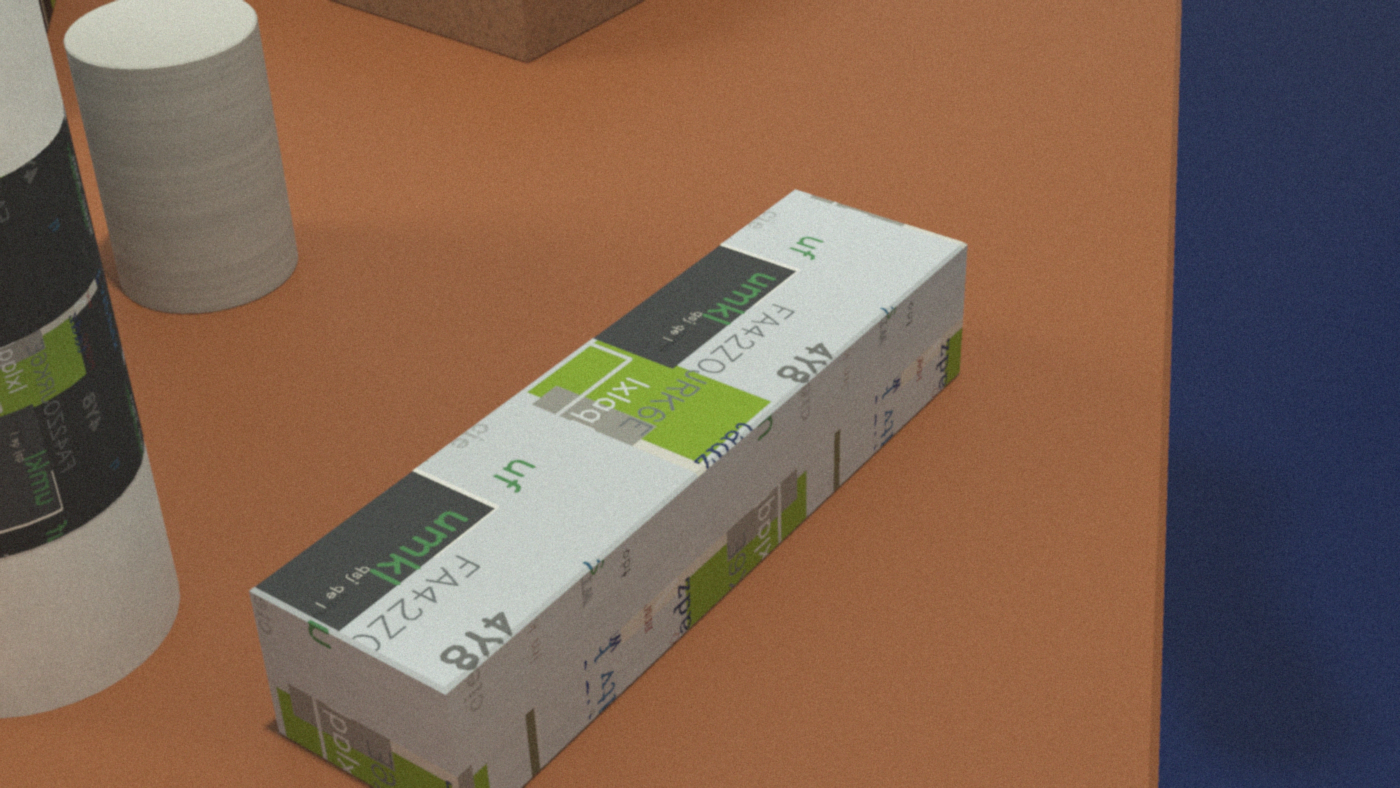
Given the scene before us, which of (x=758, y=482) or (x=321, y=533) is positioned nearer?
(x=758, y=482)

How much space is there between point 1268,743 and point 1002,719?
1129 mm

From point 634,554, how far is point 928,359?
0.116 meters

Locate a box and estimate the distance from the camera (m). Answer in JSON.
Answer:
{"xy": [608, 502], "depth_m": 0.372}

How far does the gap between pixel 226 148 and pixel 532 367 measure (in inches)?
3.80

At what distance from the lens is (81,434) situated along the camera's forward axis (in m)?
0.360

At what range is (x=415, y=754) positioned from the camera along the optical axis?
346mm

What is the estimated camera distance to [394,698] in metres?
0.341

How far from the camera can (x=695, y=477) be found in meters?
0.379

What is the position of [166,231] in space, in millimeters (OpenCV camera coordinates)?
(-138, -42, 491)

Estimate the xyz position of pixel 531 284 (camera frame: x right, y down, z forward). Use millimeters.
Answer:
(-46, -30, 513)

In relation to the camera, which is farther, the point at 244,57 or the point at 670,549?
the point at 244,57

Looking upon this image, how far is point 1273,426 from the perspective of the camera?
5.749ft

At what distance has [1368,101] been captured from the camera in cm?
229.1

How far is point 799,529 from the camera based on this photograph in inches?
16.69

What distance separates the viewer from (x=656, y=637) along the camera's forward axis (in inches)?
15.20

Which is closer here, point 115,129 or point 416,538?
point 416,538

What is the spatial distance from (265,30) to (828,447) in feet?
1.066
